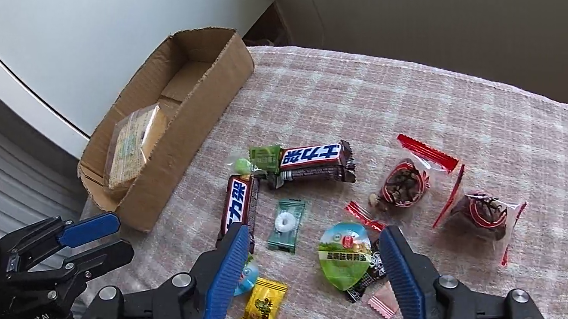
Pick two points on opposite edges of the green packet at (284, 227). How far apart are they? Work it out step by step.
Real span ≈ 4.6 cm
Edges: (280, 250), (291, 199)
Apparent span = √((291 − 280)² + (250 − 199)²) = 52 px
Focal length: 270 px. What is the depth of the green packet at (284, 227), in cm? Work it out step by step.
Depth = focal length × real span ÷ apparent span = 270 × 4.6 ÷ 52 = 23.9 cm
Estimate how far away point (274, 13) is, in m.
0.732
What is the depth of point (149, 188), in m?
0.236
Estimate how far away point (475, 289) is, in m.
0.163
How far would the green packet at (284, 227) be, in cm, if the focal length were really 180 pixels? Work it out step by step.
Depth = focal length × real span ÷ apparent span = 180 × 4.6 ÷ 52 = 15.9 cm
